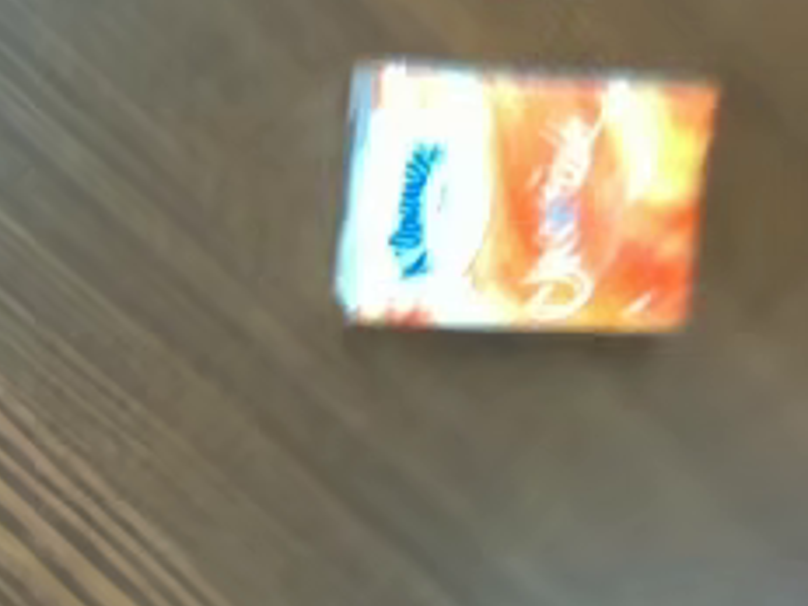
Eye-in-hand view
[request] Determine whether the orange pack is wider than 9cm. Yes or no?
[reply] no
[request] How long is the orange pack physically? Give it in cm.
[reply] 7.4
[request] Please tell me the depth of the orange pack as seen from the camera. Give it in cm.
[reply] 23.1
